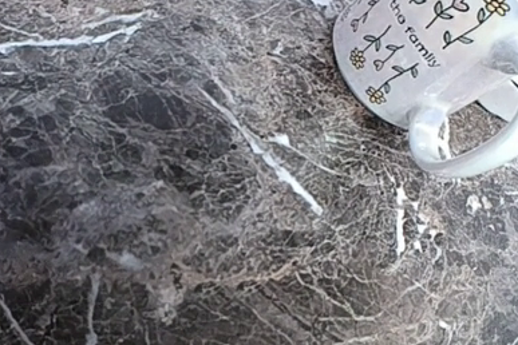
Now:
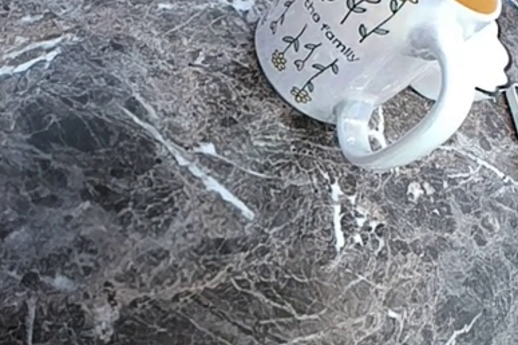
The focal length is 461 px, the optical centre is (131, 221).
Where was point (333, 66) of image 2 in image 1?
[413, 69]
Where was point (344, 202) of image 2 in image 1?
[408, 207]
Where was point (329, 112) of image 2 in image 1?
[402, 116]
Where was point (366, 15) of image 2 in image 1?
[452, 22]
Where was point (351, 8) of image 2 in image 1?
[438, 14]
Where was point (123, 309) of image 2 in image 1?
[188, 293]
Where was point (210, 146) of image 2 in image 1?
[285, 137]
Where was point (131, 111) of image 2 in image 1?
[209, 94]
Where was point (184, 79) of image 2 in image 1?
[262, 67]
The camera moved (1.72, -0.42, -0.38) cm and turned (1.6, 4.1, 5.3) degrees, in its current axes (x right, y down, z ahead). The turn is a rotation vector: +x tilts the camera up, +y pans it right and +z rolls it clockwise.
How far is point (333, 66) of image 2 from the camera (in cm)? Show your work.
Same point in image 1: (413, 69)
Lens distortion: too large to triangulate
Depth: about 19.8 cm
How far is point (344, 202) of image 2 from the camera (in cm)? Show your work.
Same point in image 1: (408, 207)
Lens distortion: too large to triangulate
Depth: about 24.0 cm
